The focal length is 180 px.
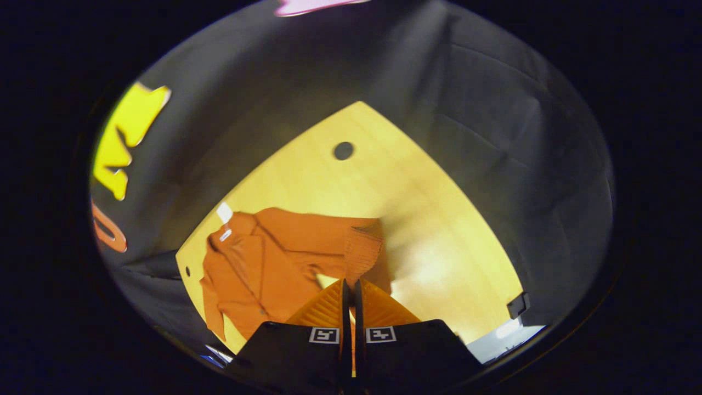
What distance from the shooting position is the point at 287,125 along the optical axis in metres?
0.396

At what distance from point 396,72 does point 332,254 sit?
1.831 feet

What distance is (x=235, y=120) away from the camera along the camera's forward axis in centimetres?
27.5

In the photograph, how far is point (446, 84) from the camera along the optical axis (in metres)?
0.451

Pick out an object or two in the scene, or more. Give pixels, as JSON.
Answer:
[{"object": "small dark box", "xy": [517, 305]}]

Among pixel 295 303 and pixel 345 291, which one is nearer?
pixel 345 291

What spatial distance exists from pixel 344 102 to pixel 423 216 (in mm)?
391

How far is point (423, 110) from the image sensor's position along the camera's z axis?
0.586 meters

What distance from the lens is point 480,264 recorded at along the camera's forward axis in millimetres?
255

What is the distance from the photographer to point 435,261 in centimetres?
28.4

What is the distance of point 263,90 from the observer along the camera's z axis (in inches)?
9.85

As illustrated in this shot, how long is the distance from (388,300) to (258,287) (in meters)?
0.371

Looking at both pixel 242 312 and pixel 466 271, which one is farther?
pixel 242 312

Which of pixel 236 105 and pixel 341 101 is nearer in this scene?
pixel 236 105

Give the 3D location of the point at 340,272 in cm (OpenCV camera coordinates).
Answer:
(-2.3, 15.9, 32.0)

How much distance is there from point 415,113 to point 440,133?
177mm

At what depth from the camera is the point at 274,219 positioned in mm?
387

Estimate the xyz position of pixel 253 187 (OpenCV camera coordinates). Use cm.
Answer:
(-29.0, -4.8, 45.7)
